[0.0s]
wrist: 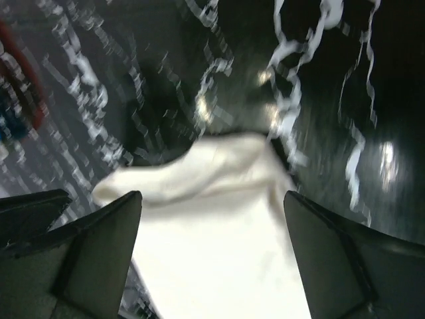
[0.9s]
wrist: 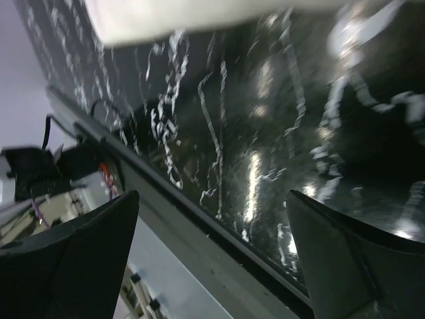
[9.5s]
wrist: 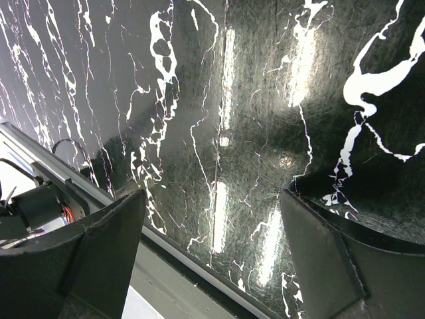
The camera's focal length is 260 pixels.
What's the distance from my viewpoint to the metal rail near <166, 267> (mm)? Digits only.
294

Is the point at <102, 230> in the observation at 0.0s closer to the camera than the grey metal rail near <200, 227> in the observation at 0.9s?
yes

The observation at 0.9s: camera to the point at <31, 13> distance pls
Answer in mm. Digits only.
459

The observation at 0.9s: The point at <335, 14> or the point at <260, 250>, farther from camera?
point at <260, 250>

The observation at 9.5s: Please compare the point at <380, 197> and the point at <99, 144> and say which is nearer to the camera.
point at <380, 197>

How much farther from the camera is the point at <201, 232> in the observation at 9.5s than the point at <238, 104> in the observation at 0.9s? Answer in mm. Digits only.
52

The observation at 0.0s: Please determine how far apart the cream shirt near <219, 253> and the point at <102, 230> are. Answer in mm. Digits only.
167

